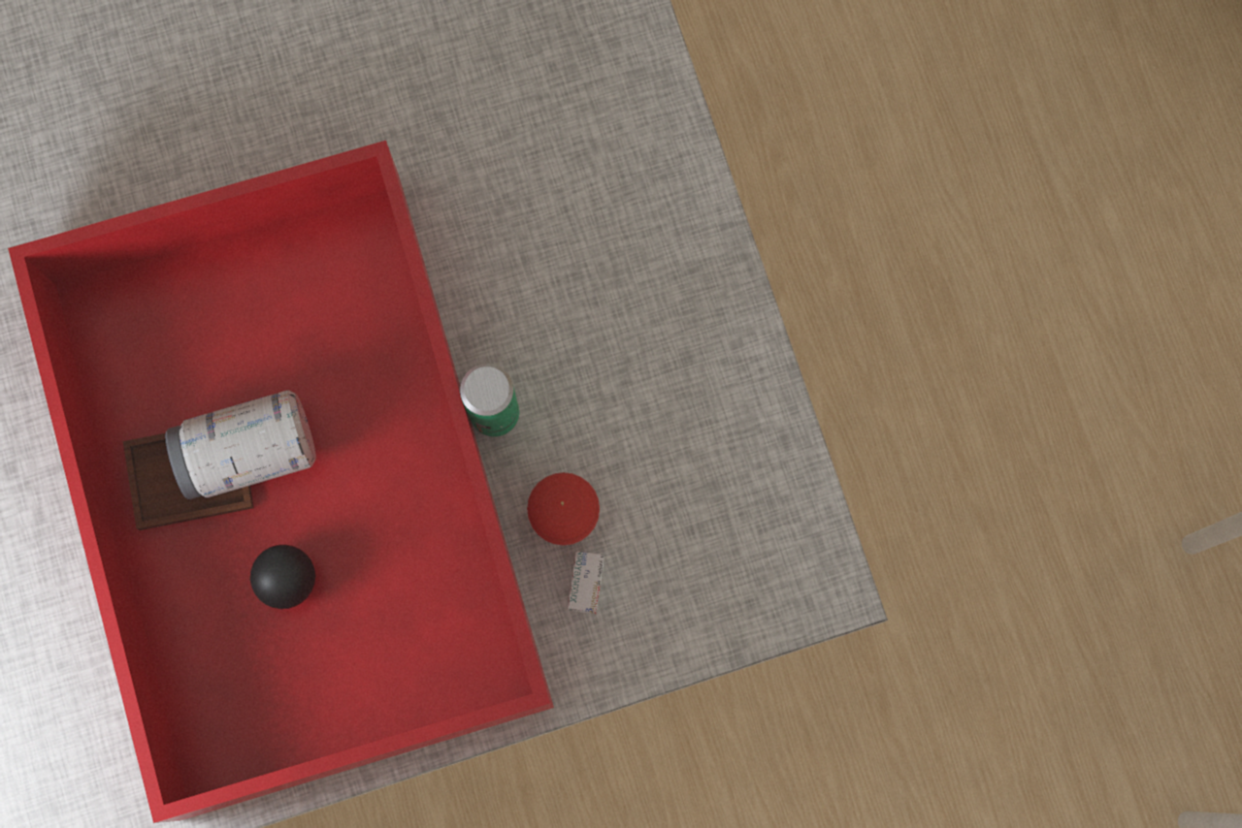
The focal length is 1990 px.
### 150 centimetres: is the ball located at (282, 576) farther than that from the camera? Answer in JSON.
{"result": true}

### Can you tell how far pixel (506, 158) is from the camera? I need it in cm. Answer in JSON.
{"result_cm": 217}

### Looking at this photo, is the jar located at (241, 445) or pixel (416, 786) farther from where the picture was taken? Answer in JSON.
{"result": "pixel (416, 786)"}

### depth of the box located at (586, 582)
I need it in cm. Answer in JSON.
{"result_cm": 207}

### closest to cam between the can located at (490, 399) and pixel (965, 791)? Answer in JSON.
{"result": "can located at (490, 399)"}

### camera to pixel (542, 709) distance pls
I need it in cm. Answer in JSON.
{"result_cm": 202}

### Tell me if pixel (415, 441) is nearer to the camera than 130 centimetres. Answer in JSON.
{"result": false}

